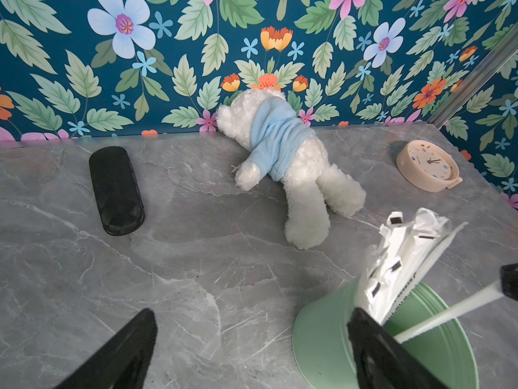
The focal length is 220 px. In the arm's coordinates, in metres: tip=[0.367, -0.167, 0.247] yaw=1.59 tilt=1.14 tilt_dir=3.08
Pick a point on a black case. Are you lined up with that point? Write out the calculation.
Black case: pixel (115, 195)
Spot straight below the gripper: (225, 358)
Gap right in the image ≈ -0.186 m
Gap up in the image ≈ 0.190 m
Image right, in the arm's axes = (cos(yaw), sin(yaw)) = (cos(1.59), sin(1.59)) = (-0.019, 1.000)
Image up, in the arm's axes = (-sin(yaw), cos(yaw)) = (-1.000, -0.019)
Move = gap right × image right + gap up × image up = -0.186 × (-0.019, 1.000) + 0.190 × (-1.000, -0.019) = (-0.186, -0.190) m
Target = tip + move = (0.367, -0.167) + (-0.186, -0.190) = (0.181, -0.357) m
Distance to move = √((-0.186)² + (-0.190)²) = 0.266 m
Lined up (within 0.02 m)? 0.266 ≥ 0.02, so no
